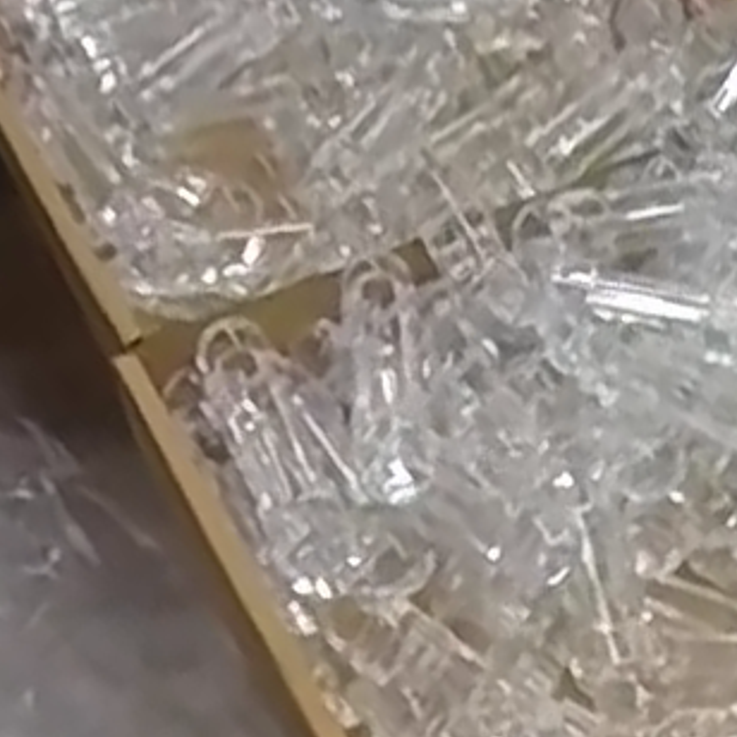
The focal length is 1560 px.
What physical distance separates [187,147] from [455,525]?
0.718 feet

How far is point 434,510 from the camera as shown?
43.9cm

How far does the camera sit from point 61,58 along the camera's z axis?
589 mm

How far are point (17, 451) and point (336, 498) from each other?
29.1cm

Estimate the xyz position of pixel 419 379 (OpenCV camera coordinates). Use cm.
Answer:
(1.6, 0.3, 46.8)

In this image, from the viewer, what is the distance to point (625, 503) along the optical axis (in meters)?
0.441

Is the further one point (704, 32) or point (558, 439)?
point (704, 32)

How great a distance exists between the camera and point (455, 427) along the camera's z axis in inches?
17.13

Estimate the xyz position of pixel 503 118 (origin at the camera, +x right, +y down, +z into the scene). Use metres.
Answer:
(0.049, -0.090, 0.563)

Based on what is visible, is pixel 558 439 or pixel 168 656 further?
pixel 168 656

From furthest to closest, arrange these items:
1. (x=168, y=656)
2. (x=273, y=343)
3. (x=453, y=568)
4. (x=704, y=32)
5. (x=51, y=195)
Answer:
1. (x=168, y=656)
2. (x=704, y=32)
3. (x=51, y=195)
4. (x=273, y=343)
5. (x=453, y=568)

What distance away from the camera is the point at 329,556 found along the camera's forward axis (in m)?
0.427

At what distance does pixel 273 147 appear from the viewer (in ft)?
1.881

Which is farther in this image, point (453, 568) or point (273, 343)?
point (273, 343)

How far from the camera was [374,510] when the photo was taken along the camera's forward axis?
432mm

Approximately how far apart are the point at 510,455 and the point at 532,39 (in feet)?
0.833

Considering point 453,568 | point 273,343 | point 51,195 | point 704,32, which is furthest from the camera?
point 704,32

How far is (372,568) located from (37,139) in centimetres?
21.5

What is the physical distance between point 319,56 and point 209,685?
261 mm

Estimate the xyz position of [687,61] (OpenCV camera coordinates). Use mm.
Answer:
(121, -116, 586)

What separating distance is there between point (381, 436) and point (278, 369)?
47 millimetres

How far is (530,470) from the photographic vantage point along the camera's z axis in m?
0.426

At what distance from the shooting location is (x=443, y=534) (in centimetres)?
43.7
